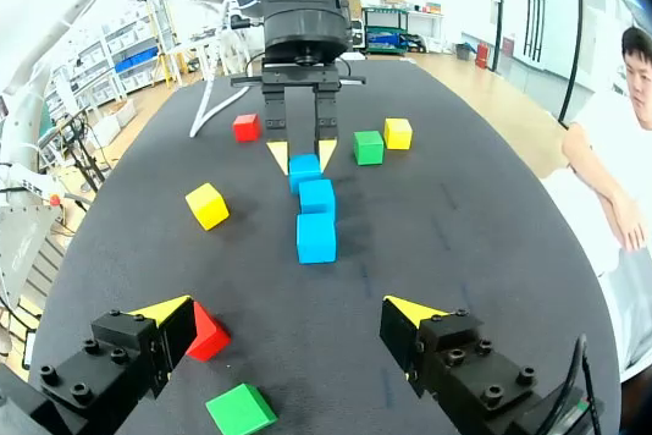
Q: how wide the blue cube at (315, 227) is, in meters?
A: 0.030 m
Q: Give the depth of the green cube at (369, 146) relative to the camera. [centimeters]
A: 28.0 cm
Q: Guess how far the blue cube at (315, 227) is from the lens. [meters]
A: 0.204 m
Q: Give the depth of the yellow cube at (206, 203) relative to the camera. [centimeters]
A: 23.9 cm
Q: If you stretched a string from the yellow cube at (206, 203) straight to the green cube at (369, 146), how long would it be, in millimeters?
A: 186 mm
